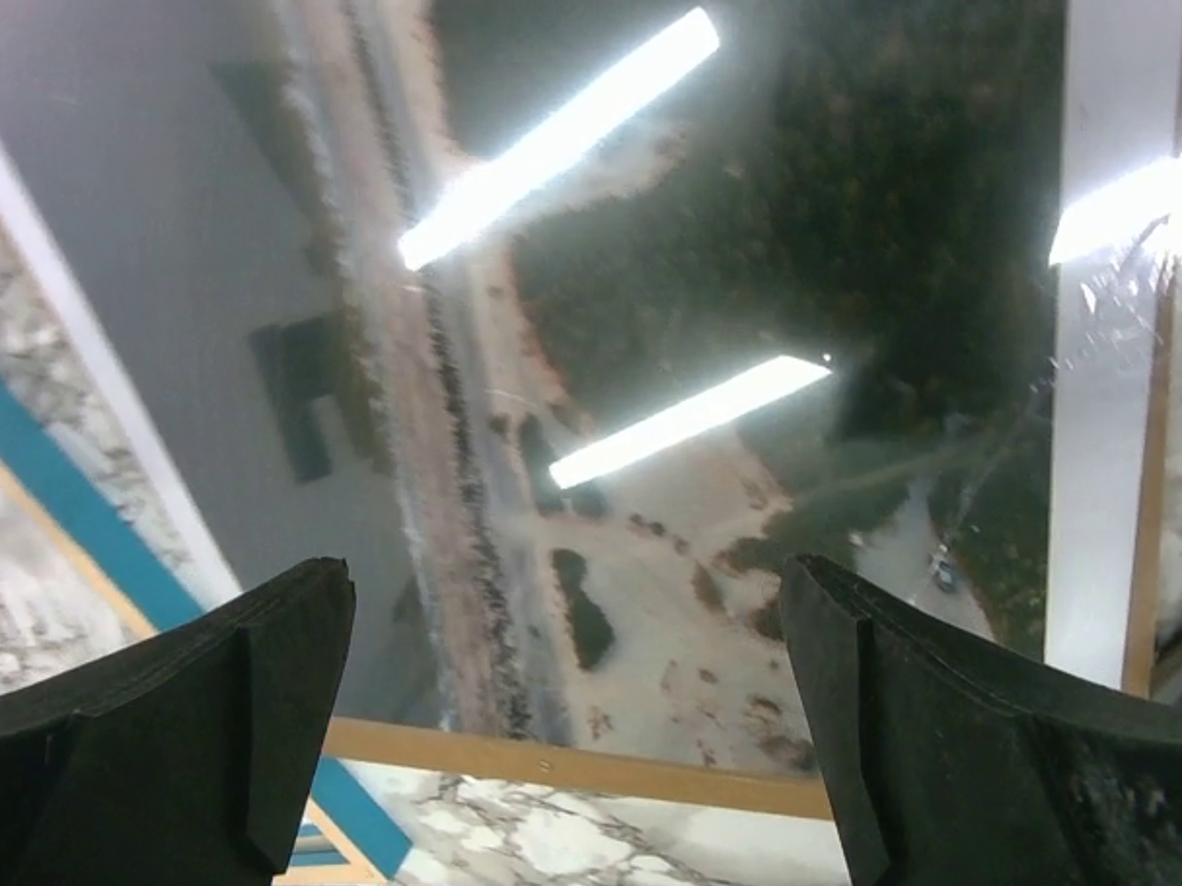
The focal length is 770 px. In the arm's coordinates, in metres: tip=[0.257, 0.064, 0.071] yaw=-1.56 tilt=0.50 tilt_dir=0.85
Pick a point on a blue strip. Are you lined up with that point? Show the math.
Blue strip: at (0, 419)
Going straight down, the gripper lands at: (652, 445)
Offset right in the picture ~ -0.250 m
Offset up in the picture ~ -0.033 m (measured in the arm's xy plane; from this camera angle, the point appears above the landing spot)
Picture right, in the arm's axes = (cos(yaw), sin(yaw)) = (cos(-1.56), sin(-1.56)) = (0.011, -1.000)
Picture up, in the arm's axes = (-sin(yaw), cos(yaw)) = (1.000, 0.011)
Move = offset right * picture right + offset up * picture up = -0.250 * (0.011, -1.000) + (-0.033) * (1.000, 0.011) = (-0.036, 0.250) m
Target = tip + move = (0.257, 0.064) + (-0.036, 0.250) = (0.221, 0.314) m
Length of the move = sqrt((-0.036)**2 + 0.250**2) = 0.253 m
Lined up (within 0.02 m)? 0.253 >= 0.02, so no
